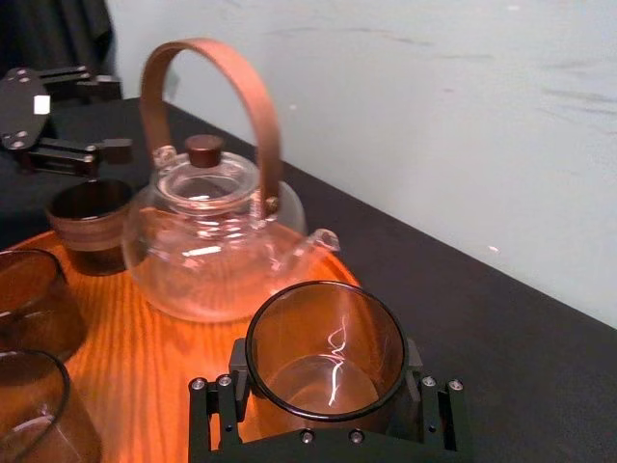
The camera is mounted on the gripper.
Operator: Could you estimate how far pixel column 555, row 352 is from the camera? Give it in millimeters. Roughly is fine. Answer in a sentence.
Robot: Seen from the camera, pixel column 555, row 352 lies at a depth of 291 mm.
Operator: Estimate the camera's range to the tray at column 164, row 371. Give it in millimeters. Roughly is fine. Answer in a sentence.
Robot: The depth of the tray at column 164, row 371 is 255 mm.
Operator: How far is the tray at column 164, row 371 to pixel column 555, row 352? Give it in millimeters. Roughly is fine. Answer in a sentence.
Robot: Pixel column 555, row 352 lies at a distance from the tray at column 164, row 371 of about 291 mm.
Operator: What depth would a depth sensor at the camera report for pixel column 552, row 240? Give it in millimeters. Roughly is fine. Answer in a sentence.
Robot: From the lens, pixel column 552, row 240 is about 333 mm away.
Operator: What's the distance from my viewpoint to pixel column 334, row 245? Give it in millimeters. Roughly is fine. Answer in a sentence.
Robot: By my estimate, pixel column 334, row 245 is 244 mm from the camera.
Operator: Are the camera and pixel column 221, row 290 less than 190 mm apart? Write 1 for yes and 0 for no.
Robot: 0
